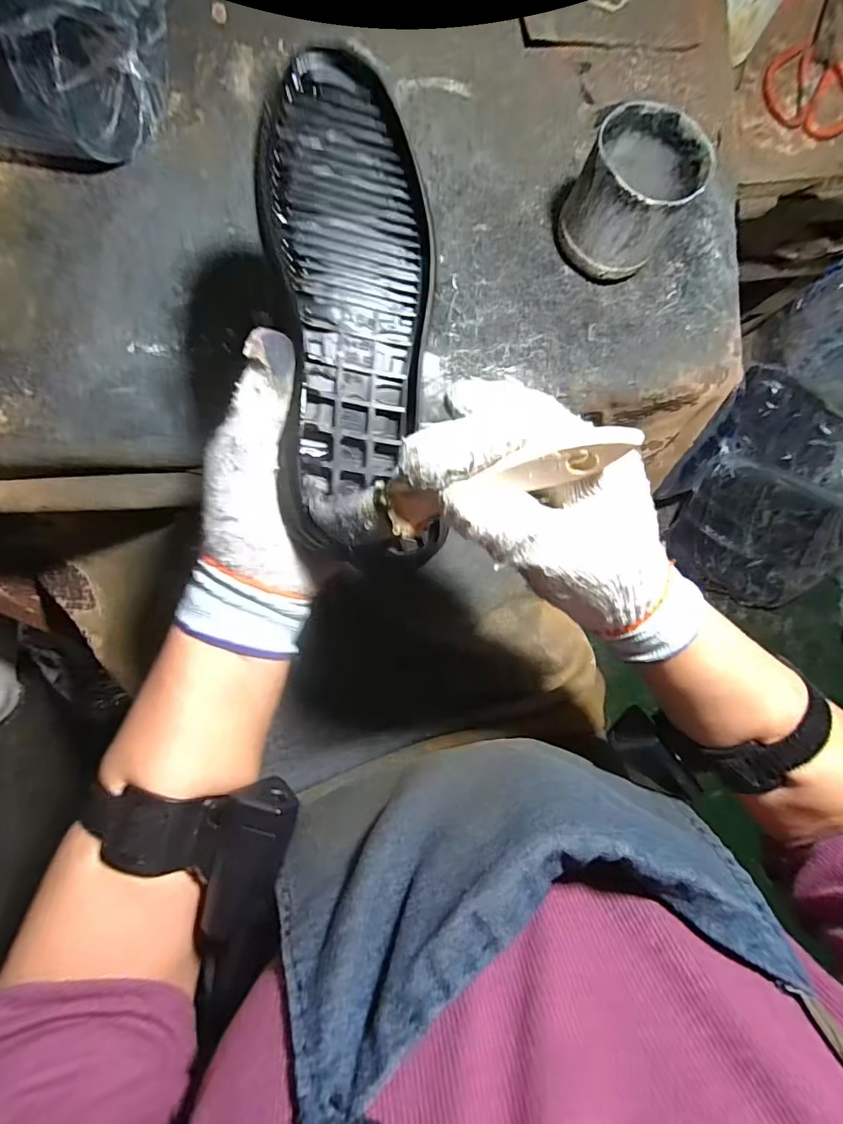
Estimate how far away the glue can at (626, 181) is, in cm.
41.2
